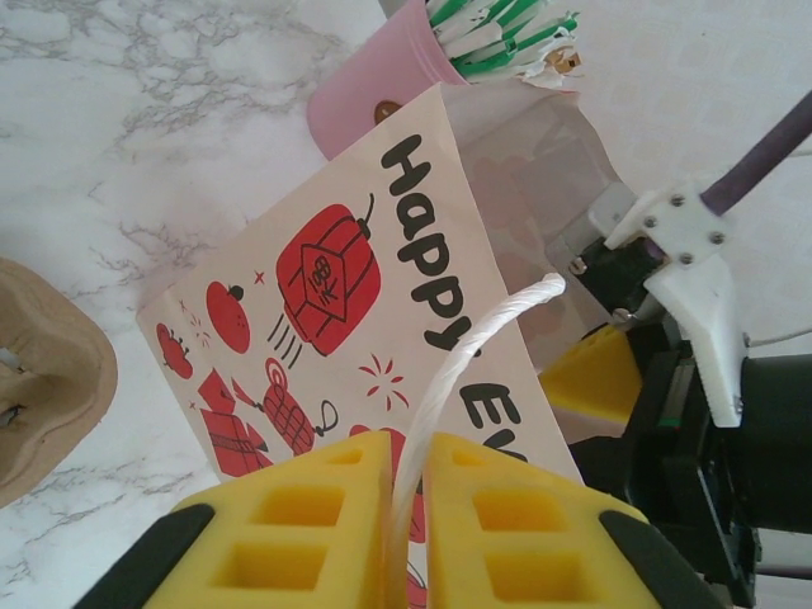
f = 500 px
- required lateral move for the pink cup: Left
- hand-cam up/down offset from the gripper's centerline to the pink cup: Up: 44 mm
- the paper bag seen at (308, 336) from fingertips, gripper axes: Left: 43 mm, down: 42 mm and forward: 105 mm
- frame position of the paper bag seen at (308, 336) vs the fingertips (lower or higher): Higher
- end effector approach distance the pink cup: 360 mm
